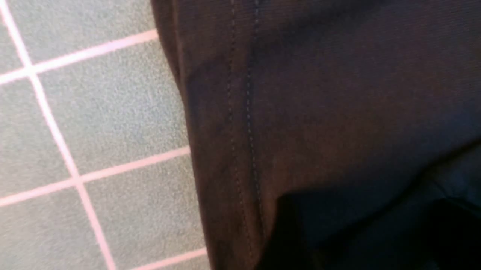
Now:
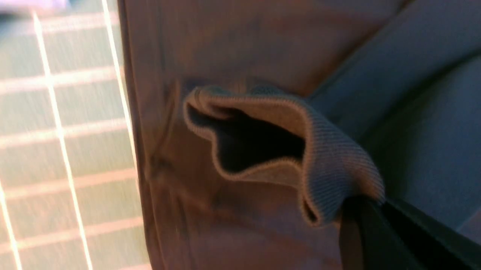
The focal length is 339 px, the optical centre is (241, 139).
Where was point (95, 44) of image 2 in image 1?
out of view
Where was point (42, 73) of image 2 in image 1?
out of view
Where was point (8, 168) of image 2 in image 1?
out of view
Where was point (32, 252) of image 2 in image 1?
out of view
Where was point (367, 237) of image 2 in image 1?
on the gripper
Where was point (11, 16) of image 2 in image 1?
out of view
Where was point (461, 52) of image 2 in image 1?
out of view
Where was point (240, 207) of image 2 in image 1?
out of view
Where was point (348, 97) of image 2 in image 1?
out of view
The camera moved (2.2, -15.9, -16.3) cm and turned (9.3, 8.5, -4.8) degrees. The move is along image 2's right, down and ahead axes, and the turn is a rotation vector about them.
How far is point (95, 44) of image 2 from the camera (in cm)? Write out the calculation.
Match in image 1: out of view, so can't triangulate
Depth ≈ 23.9 cm
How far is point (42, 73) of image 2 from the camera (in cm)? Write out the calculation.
Match in image 1: out of view, so can't triangulate
Depth ≈ 23.5 cm
